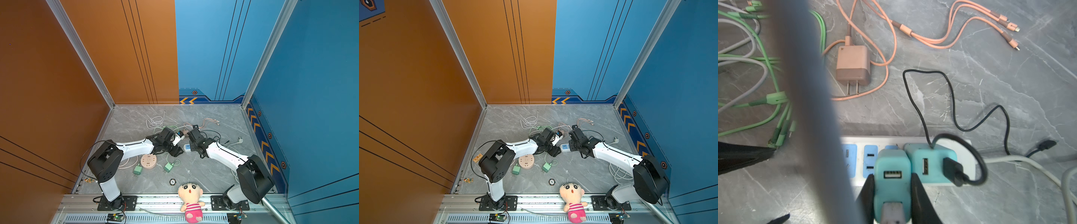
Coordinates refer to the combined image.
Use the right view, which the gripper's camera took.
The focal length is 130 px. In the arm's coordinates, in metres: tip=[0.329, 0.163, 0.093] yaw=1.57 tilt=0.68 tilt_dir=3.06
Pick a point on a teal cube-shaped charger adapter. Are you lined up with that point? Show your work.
Teal cube-shaped charger adapter: at (892, 164)
Spot straight below the gripper: (894, 180)
Gap right in the image ≈ -0.002 m
Gap up in the image ≈ 0.013 m
Image right, in the arm's axes = (cos(yaw), sin(yaw)) = (cos(1.57), sin(1.57)) = (0.001, 1.000)
Image up, in the arm's axes = (-sin(yaw), cos(yaw)) = (-1.000, 0.001)
Move = gap right × image right + gap up × image up = -0.002 × (0.001, 1.000) + 0.013 × (-1.000, 0.001) = (-0.013, -0.002) m
Target = tip + move = (0.329, 0.163) + (-0.013, -0.002) = (0.316, 0.161) m
Length of the move = √((-0.013)² + (-0.002)²) = 0.013 m
Lined up (within 0.02 m)? 0.013 < 0.02, so yes
